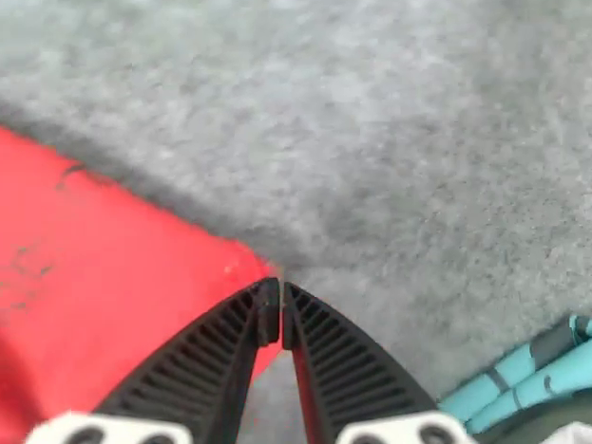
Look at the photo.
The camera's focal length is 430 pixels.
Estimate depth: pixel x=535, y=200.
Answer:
~168 millimetres
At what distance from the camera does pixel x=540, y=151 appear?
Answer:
~163 millimetres
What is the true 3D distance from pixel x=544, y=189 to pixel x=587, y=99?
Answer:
~37 millimetres
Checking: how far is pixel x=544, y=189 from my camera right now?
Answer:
~167 millimetres
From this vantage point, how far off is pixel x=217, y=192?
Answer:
~154 millimetres
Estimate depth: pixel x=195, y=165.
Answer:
~151 millimetres
